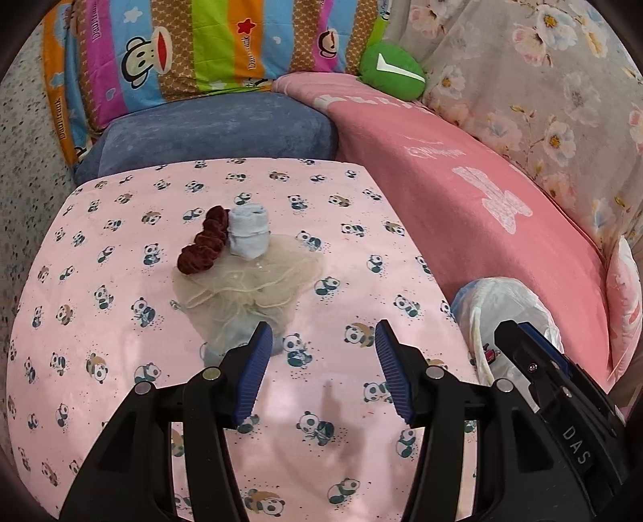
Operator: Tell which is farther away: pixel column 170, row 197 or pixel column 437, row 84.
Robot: Pixel column 437, row 84.
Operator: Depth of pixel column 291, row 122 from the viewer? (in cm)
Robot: 66.2 centimetres.
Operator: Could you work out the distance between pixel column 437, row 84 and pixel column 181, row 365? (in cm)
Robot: 138.9 centimetres.
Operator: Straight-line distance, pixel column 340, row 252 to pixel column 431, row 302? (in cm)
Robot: 14.2 centimetres.
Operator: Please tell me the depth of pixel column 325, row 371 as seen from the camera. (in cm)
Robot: 23.0 centimetres.
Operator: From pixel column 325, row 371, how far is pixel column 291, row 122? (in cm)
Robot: 69.1 centimetres.
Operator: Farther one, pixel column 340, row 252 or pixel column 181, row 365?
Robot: Pixel column 340, row 252.
